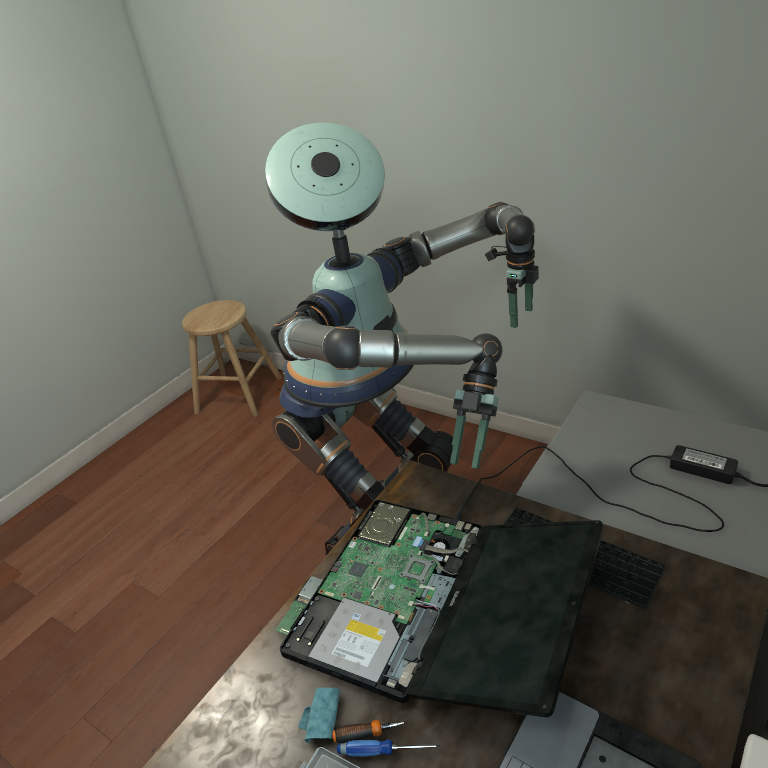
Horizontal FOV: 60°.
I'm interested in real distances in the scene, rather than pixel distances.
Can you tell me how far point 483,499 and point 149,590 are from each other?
4.735 ft

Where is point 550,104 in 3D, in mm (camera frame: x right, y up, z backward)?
(485, 814, -1918)

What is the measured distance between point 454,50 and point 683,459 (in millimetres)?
1377

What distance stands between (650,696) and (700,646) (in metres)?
0.13

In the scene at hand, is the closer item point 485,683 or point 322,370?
point 485,683

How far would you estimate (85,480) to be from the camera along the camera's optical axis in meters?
2.84

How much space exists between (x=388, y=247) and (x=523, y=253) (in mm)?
382

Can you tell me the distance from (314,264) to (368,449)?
827mm

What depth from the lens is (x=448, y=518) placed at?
1326 millimetres

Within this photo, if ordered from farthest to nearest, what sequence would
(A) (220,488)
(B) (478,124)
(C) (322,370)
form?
(A) (220,488), (B) (478,124), (C) (322,370)

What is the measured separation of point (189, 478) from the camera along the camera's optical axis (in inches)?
108.45

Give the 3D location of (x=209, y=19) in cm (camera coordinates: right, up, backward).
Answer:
(-64.8, 135.3, -244.2)

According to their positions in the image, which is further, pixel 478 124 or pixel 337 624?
pixel 478 124

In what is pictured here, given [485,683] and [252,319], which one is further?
[252,319]

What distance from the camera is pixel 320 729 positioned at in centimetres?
100.4

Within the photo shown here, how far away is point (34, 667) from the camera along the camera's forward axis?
208.6cm

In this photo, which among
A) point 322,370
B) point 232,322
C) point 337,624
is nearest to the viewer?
point 337,624

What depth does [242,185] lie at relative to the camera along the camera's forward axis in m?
2.82

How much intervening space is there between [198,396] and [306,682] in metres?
2.19

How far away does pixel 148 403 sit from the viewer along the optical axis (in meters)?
3.14

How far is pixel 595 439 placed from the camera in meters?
1.53

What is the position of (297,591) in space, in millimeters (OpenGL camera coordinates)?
(-164, -394, -1249)

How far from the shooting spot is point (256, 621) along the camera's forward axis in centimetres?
211.4
